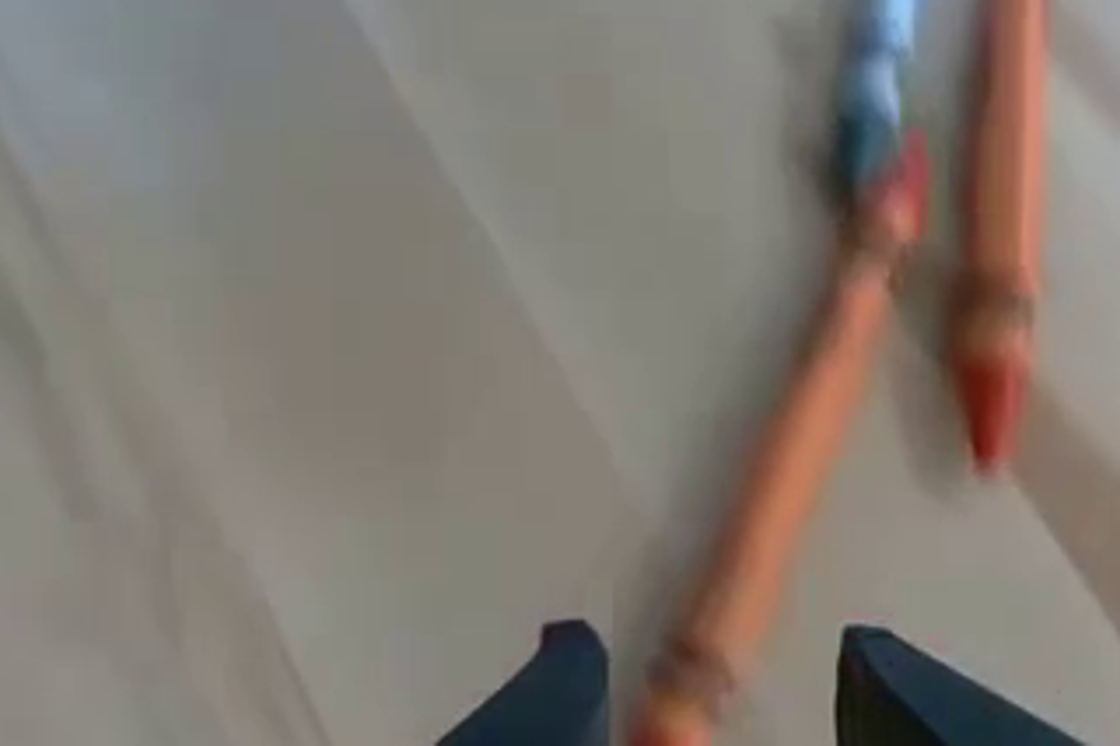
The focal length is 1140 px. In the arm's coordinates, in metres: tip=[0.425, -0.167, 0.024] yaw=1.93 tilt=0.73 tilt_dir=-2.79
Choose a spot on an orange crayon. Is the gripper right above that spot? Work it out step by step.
Orange crayon: at (719, 639)
Going straight down, the gripper lands at: (726, 714)
Gap right in the image: about 0.000 m
Gap up in the image: about 0.009 m
Image right, in the arm's axes = (cos(yaw), sin(yaw)) = (cos(1.93), sin(1.93)) = (-0.352, 0.936)
Image up, in the arm's axes = (-sin(yaw), cos(yaw)) = (-0.936, -0.352)
Move = gap right * image right + gap up * image up = 0.000 * (-0.352, 0.936) + 0.009 * (-0.936, -0.352) = (-0.008, -0.003) m
New position = tip + move = (0.425, -0.167) + (-0.008, -0.003) = (0.417, -0.170) m
Length of the move = sqrt((-0.008)^2 + (-0.003)^2) = 0.009 m
Lined up (within 0.02 m)? 0.009 < 0.02, so yes
